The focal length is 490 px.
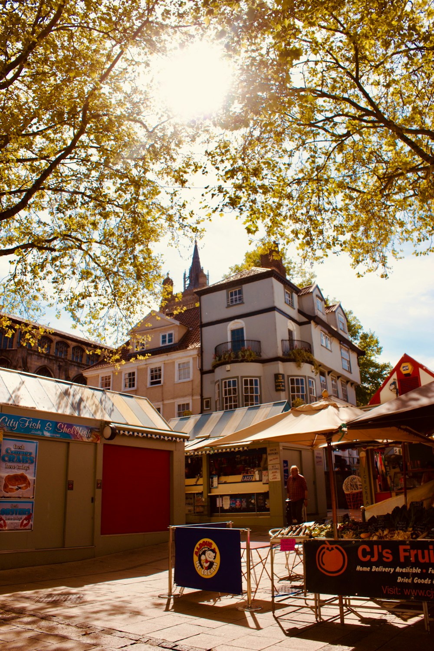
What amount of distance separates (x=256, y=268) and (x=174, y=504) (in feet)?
61.2

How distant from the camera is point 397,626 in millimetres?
5691

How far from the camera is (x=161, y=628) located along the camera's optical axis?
5.80 m

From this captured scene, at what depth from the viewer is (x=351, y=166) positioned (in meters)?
14.2

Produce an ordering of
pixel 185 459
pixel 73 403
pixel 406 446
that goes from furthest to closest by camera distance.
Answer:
pixel 185 459
pixel 73 403
pixel 406 446

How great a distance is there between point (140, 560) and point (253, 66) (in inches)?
470

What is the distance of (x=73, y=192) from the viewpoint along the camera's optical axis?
1480cm

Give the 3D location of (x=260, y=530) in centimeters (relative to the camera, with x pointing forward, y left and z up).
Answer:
(1648, -148, -696)

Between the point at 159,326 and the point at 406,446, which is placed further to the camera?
the point at 159,326

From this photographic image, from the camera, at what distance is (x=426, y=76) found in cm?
1216

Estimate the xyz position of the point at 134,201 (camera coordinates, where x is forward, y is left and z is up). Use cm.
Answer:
(1524, 258, 388)

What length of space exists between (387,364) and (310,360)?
69.0 feet

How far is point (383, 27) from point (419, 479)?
11.5 m

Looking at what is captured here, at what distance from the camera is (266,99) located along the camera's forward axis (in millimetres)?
10883

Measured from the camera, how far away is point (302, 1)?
9.72m

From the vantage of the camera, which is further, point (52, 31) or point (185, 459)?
point (185, 459)

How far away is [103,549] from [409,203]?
1331 centimetres

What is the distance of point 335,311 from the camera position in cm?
3916

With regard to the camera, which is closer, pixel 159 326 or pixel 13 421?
pixel 13 421

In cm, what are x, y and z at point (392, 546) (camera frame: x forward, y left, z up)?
(552, -200, -250)

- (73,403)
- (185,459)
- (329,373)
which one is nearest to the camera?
(73,403)

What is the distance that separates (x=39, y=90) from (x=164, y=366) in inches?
872

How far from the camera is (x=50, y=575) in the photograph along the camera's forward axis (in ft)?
32.4
